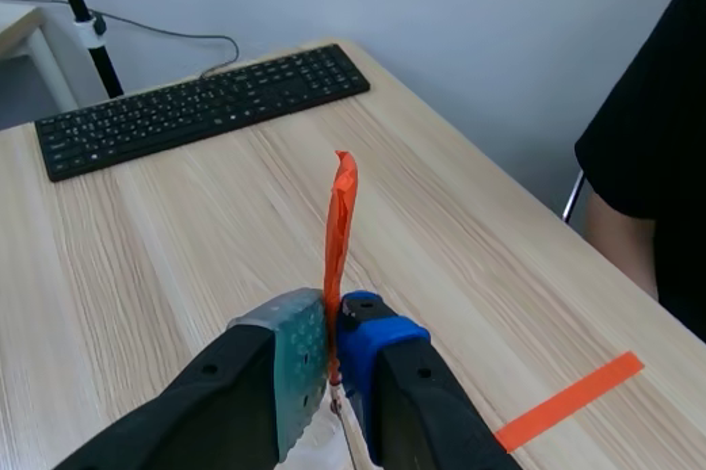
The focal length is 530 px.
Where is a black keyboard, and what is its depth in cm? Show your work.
Position in the image: (86, 140)
Edge pixels: (43, 151), (354, 67)
Size in the image = √((354 - 43)² + (151 - 67)²) = 322 px
Real size ≈ 41.5 cm
Depth = focal length · real size / size in the image = 530 · 41.5 / 322 = 68.3 cm
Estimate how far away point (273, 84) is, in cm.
72.3
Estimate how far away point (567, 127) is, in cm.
86.5
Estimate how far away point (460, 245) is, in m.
0.555
